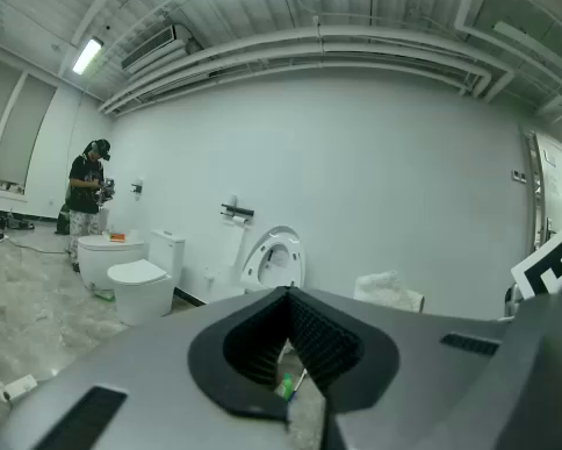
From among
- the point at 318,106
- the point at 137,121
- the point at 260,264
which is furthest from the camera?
the point at 137,121

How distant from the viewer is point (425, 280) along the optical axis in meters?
1.069

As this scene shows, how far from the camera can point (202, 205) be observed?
1663 millimetres

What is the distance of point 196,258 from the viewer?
5.447ft

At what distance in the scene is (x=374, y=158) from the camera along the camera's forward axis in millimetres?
1206

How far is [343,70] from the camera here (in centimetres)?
127.8

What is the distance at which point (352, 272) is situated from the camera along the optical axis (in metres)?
1.236

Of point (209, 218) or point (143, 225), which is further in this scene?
point (143, 225)

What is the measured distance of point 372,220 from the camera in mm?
1207

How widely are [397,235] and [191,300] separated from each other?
6.498ft

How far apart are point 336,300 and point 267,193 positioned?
1.395m

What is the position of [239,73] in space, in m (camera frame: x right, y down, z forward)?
(-0.473, -1.668, 1.507)

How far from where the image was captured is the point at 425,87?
1044 mm

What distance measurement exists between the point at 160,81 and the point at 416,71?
294.6 cm

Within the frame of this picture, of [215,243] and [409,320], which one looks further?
[215,243]

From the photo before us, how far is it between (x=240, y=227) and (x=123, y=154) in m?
2.880

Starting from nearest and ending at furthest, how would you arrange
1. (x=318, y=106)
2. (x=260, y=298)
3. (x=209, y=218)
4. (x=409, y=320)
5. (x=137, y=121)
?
(x=409, y=320)
(x=260, y=298)
(x=318, y=106)
(x=209, y=218)
(x=137, y=121)

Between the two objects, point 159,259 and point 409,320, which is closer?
point 409,320

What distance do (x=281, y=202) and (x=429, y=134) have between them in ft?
4.554

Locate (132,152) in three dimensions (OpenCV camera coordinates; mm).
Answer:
(-2437, -1112, 2212)

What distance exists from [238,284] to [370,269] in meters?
1.090

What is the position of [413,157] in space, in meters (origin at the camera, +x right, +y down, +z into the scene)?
(1.052, -0.508, 1.112)

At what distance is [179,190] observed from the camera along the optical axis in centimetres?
178.0
